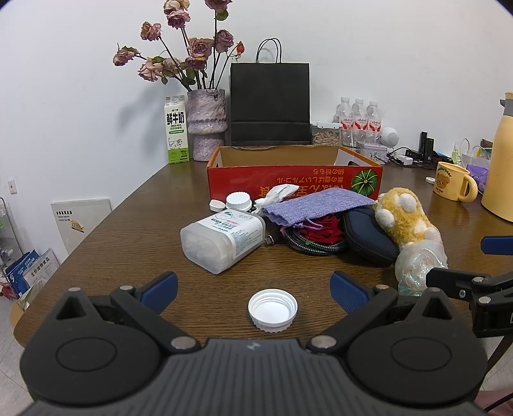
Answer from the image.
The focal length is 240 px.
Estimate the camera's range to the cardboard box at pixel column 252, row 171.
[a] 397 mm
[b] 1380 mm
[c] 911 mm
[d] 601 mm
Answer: [a]
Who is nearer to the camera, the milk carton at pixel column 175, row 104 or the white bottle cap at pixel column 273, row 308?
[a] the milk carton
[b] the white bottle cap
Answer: [b]
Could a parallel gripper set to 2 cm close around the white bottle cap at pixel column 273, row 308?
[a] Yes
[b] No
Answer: [b]
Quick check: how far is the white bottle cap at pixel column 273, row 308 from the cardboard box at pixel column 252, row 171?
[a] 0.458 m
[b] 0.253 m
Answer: [b]
